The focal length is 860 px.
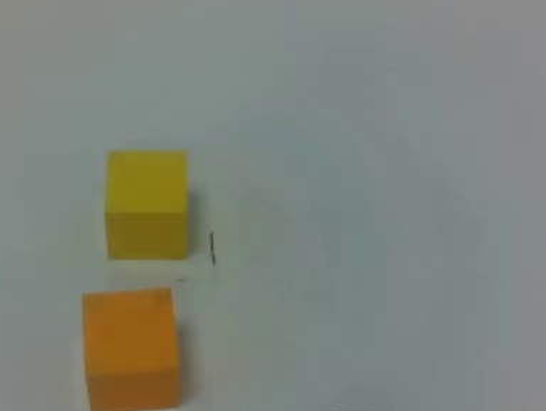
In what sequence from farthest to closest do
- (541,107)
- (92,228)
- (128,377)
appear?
(541,107)
(92,228)
(128,377)

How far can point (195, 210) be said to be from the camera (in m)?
0.446

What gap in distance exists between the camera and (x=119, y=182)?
401mm

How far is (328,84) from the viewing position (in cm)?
52.0

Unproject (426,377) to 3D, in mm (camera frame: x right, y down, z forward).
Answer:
(70, 78, 396)

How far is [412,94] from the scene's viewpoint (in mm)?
522

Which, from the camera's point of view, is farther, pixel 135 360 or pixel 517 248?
pixel 517 248

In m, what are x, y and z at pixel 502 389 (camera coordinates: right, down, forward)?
(0.104, 0.083, 0.398)

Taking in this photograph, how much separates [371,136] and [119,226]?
0.167 metres

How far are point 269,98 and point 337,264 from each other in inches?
4.81

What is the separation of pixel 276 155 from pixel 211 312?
0.111 meters

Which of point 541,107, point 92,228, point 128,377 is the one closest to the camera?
point 128,377

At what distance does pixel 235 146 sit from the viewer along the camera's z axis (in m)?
0.479

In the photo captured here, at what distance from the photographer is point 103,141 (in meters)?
0.470

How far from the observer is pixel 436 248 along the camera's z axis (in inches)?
17.61

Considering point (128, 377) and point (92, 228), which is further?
point (92, 228)

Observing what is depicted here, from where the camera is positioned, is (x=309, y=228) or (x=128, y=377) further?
(x=309, y=228)

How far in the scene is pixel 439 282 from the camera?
43.3cm

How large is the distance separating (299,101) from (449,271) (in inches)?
5.41

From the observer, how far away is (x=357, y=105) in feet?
1.676

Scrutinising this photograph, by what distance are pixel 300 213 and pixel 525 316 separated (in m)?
0.121

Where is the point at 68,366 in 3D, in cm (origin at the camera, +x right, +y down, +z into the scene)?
(-9.1, 7.2, 37.8)

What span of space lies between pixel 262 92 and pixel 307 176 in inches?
2.69
